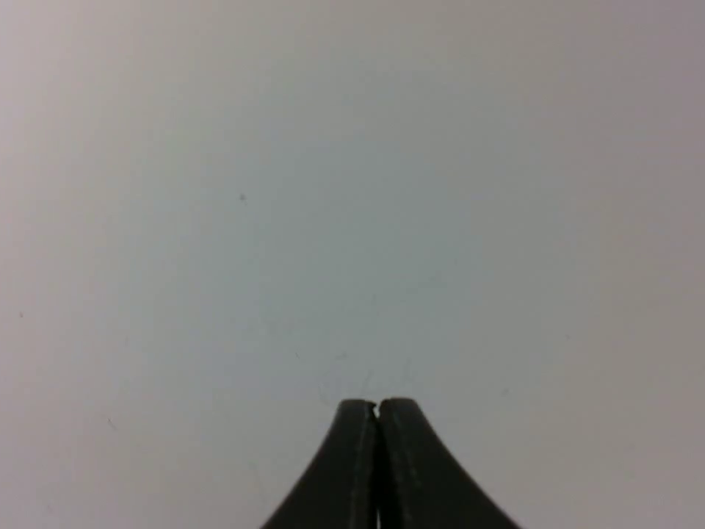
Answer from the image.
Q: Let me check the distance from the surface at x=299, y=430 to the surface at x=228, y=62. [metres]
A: Roughly 0.339m.
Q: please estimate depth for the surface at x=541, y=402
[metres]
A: Roughly 0.574m.
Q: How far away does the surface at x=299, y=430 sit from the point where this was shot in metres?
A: Roughly 0.619m.
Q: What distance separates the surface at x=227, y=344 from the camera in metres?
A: Roughly 0.623m.
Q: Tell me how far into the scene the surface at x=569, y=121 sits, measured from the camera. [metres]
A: Roughly 0.548m.
